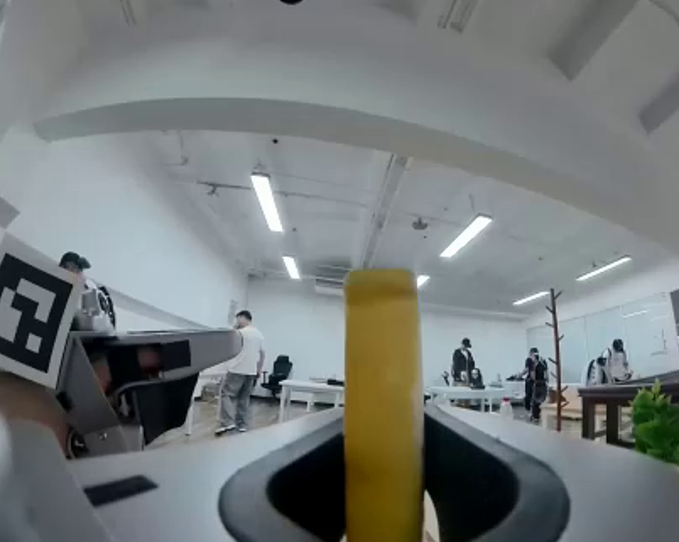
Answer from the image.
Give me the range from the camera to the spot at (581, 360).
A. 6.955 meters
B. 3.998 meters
B.
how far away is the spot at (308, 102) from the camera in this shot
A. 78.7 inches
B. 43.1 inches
B.
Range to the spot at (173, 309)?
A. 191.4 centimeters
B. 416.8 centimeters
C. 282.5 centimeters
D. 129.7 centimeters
B.
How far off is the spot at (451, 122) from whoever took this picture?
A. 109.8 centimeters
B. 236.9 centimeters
A.
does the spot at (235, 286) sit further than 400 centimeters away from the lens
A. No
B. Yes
B.
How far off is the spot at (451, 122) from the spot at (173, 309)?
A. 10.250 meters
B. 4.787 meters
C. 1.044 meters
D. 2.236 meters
B.
